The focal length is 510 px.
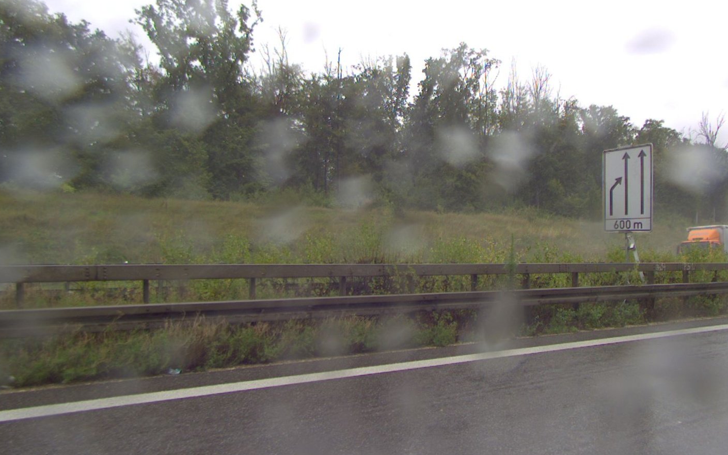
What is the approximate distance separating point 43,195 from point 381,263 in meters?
32.0

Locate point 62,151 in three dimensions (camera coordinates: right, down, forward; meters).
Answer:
(-24.81, -5.97, 42.65)

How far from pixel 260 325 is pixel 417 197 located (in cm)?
5391

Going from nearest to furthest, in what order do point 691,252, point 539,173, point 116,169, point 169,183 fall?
point 691,252 < point 539,173 < point 116,169 < point 169,183

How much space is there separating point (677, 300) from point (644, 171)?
3029 millimetres

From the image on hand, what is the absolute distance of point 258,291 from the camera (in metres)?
7.72

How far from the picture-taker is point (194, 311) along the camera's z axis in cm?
634

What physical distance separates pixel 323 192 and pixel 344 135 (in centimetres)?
1028

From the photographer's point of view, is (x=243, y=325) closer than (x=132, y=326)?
No

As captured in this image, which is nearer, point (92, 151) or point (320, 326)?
point (320, 326)

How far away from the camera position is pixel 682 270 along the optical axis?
11.7 meters

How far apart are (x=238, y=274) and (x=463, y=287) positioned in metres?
4.39

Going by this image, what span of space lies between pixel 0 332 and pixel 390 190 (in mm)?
52336

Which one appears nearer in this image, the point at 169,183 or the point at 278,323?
the point at 278,323

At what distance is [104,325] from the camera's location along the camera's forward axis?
5911mm

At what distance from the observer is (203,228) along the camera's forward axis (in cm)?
3273

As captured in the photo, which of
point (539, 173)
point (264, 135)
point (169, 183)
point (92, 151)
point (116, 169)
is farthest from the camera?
point (264, 135)

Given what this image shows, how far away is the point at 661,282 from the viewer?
461 inches

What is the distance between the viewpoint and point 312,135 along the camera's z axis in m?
63.7

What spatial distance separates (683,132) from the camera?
11545 mm

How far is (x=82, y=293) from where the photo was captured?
7.58 meters

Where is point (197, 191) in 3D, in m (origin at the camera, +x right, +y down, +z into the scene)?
(-12.89, -2.68, 39.76)

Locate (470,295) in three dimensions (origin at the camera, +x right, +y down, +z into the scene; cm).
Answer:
(182, 111, 857)
